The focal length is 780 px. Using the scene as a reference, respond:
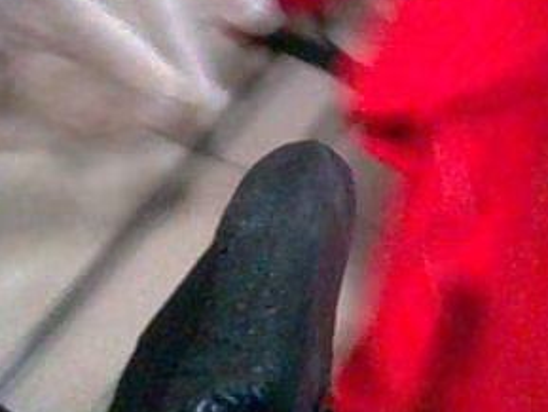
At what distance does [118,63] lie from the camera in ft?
2.13

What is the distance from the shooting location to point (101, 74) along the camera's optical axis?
654mm

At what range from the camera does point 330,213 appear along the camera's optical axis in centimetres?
8.4

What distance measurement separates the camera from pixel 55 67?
0.64 metres

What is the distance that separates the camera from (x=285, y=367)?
6.5 cm

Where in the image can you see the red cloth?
(529, 48)

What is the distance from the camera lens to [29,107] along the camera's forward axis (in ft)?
2.20

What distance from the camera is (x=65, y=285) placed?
3.427 feet

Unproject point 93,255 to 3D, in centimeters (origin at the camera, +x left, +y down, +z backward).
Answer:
(23.2, 6.2, -105.8)

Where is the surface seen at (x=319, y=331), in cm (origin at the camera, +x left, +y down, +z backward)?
(-0.4, 1.2, -7.3)

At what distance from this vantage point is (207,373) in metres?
0.06
